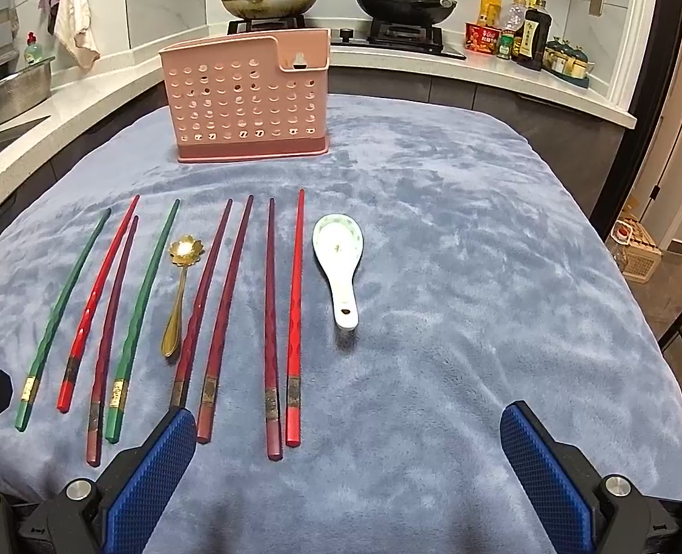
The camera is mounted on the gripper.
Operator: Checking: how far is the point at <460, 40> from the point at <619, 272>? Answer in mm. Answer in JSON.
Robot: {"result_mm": 1299}
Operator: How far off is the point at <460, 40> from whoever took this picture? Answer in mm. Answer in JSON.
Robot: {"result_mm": 1192}
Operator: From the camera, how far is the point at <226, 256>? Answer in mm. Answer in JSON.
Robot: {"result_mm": 284}
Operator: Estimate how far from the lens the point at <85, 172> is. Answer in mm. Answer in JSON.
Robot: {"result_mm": 428}
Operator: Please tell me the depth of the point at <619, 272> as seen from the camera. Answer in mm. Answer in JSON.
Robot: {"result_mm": 287}
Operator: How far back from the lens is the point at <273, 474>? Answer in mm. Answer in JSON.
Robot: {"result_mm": 162}
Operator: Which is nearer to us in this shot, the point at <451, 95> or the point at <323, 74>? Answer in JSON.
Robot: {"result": "point at <323, 74>"}
